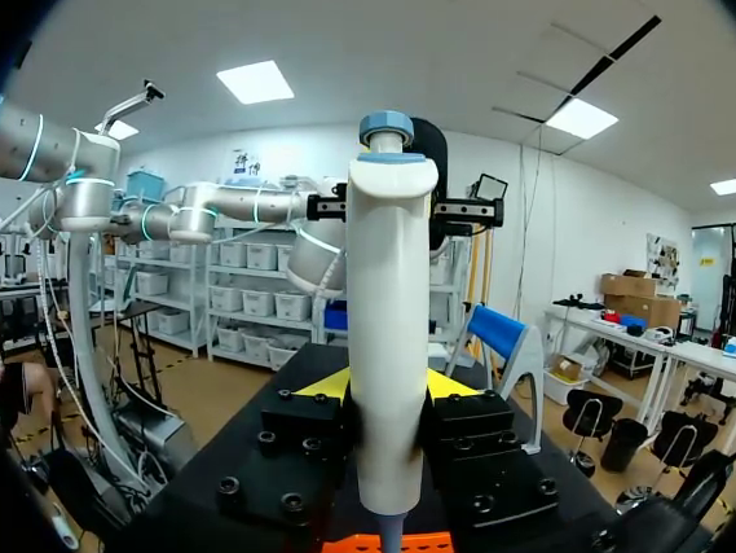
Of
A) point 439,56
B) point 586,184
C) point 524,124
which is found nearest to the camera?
point 439,56

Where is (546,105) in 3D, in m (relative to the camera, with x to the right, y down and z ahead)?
(1.565, -1.540, 1.692)

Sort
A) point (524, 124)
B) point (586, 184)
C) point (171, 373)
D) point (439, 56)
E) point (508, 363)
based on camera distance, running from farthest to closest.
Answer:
point (586, 184), point (524, 124), point (171, 373), point (439, 56), point (508, 363)

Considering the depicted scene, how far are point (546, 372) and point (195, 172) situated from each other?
4.570 m

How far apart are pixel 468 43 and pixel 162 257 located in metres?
3.663

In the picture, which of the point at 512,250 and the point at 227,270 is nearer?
the point at 227,270

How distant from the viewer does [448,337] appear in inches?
86.99

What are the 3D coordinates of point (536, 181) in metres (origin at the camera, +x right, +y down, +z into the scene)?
(1.916, -1.091, 2.570)

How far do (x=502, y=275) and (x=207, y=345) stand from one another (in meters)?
3.171

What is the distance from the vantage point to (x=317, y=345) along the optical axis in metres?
1.091

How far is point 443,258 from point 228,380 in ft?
6.923

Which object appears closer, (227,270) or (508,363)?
(508,363)

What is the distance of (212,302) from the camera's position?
2347 millimetres

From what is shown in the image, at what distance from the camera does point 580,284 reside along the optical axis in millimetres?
2575

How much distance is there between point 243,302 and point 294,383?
6.160 ft

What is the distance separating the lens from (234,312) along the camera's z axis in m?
2.320

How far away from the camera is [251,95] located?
202.4cm

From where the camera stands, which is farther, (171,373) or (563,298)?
(563,298)

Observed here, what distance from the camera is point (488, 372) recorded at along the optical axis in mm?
666

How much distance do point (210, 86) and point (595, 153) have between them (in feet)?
13.967

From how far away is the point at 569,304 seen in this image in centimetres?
202.7

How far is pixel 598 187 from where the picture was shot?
2.489 metres

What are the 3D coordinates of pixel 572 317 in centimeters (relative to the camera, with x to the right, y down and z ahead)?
(181.7, 38.5, 192.3)
